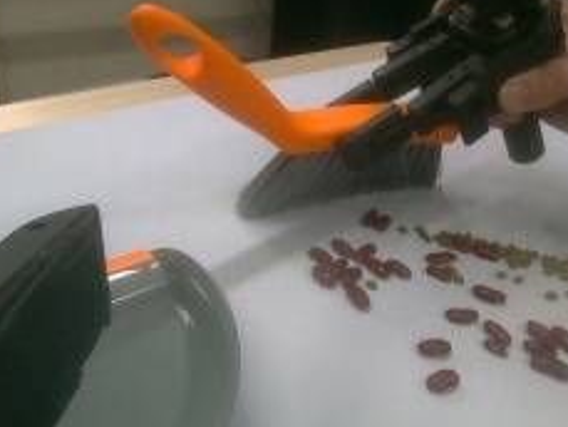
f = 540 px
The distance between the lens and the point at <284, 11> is 1.613 m.
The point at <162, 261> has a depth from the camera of 0.266 m.
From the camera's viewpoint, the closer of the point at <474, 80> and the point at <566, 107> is the point at <474, 80>.
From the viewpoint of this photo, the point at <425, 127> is 0.280 m away.
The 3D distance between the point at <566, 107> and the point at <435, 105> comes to 0.098 m.
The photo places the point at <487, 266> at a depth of 0.304 m.
